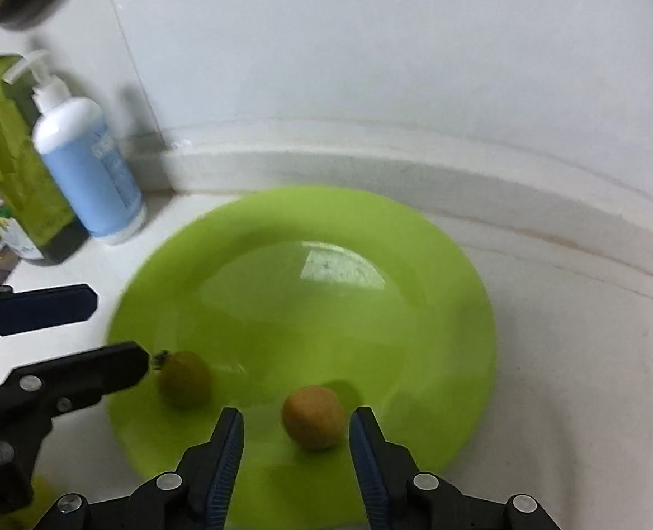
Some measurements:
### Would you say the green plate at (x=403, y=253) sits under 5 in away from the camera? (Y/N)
N

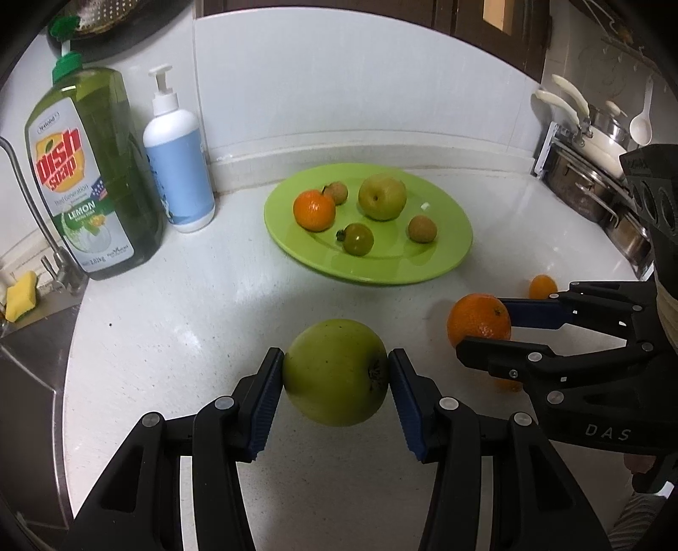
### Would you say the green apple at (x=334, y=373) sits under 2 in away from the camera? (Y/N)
N

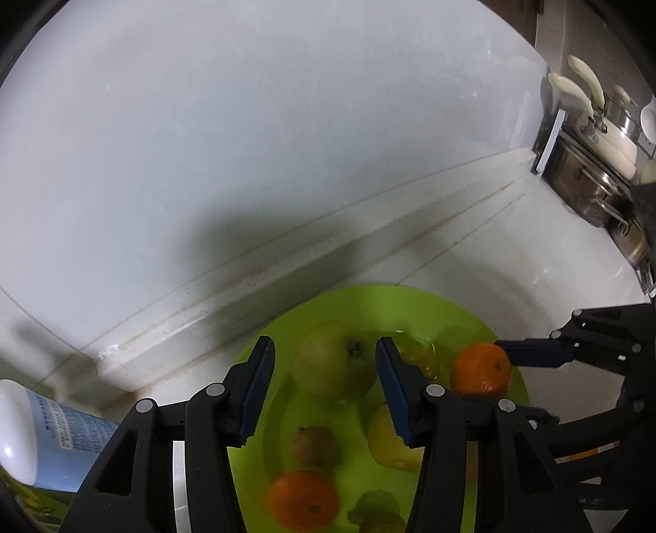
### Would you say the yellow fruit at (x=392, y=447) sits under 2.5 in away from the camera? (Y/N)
N

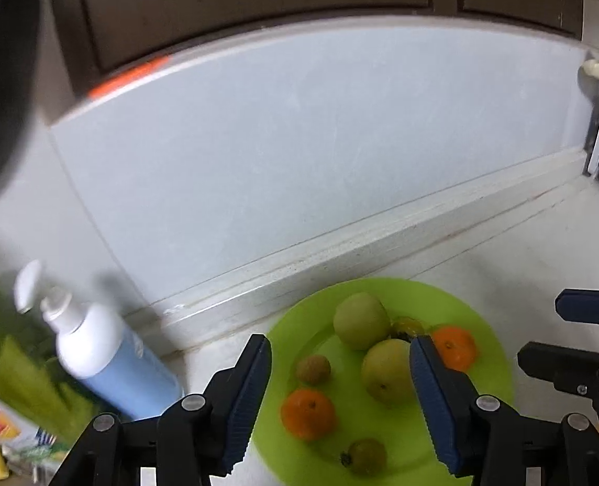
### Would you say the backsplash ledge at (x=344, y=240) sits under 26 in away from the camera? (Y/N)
Y

